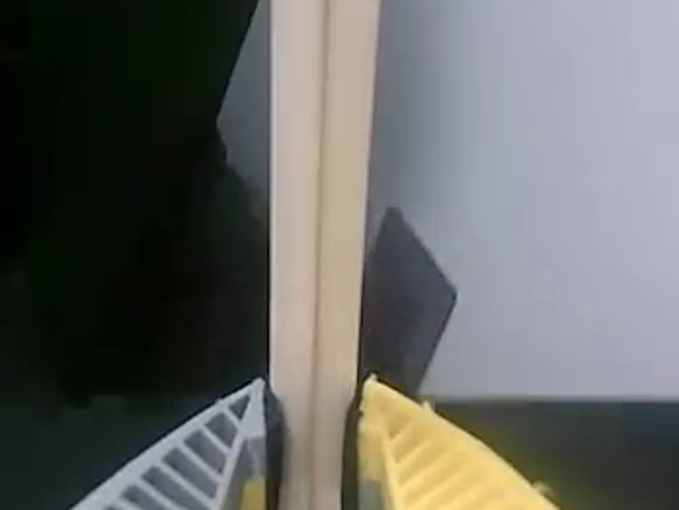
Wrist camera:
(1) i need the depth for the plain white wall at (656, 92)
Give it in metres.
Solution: 0.898
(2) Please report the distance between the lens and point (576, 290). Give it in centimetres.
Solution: 99.9
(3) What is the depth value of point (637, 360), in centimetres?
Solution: 92.2
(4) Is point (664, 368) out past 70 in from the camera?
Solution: No.
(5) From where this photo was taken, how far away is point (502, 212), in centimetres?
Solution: 111.1
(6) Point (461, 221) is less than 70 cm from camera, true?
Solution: No.
